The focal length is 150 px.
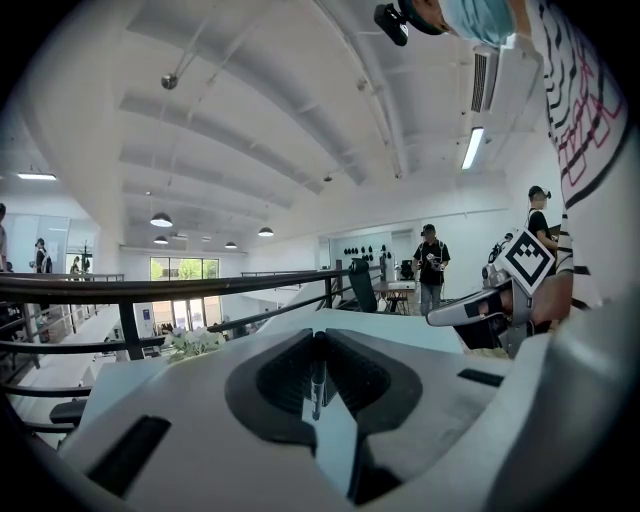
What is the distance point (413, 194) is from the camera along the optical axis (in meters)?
3.828

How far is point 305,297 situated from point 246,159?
380.6 cm

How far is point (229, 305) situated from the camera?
7.045 metres

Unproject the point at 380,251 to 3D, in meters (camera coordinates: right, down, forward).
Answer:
(2.282, -0.172, 5.408)

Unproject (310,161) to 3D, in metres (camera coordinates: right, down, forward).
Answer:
(-0.236, -2.580, 3.726)

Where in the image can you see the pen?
(316, 387)

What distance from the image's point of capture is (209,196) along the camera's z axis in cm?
433.9

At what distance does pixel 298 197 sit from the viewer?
5756 millimetres

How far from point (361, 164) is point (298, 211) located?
3.151m

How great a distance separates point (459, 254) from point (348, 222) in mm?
3463

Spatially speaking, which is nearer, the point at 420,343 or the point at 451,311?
the point at 451,311

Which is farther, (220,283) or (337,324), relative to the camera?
(337,324)

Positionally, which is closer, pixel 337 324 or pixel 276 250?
pixel 337 324

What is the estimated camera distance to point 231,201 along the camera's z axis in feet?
16.349

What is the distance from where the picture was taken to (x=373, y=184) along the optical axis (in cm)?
449.1

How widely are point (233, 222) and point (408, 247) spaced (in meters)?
7.443

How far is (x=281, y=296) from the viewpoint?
658.8cm

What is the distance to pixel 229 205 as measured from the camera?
5.176 metres
